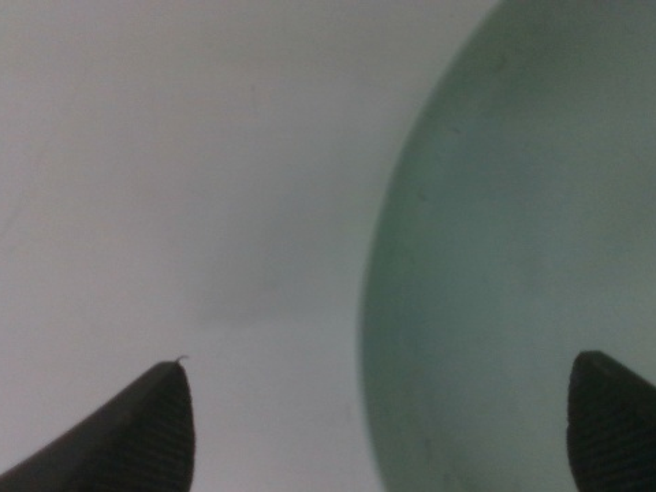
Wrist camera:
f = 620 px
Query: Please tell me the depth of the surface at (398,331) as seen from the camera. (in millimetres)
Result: 147 millimetres
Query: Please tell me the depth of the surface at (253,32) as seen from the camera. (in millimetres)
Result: 132 millimetres
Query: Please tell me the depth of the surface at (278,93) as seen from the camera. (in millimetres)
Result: 135 millimetres
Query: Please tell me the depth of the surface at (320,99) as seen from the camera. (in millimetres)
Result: 135 millimetres
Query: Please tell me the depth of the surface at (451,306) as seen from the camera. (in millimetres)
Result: 146 millimetres
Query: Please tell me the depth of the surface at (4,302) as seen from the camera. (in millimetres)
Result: 140 millimetres
